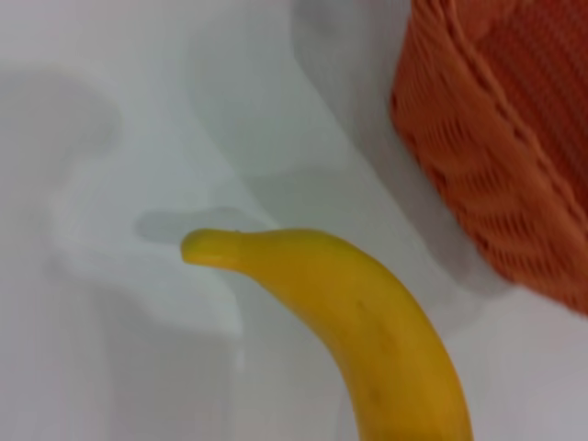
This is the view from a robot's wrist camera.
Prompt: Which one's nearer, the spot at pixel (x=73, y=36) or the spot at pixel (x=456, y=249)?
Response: spot at pixel (x=73, y=36)

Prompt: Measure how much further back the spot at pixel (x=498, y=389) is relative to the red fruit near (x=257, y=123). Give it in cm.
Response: Not in frame

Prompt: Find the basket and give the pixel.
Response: (x=514, y=138)

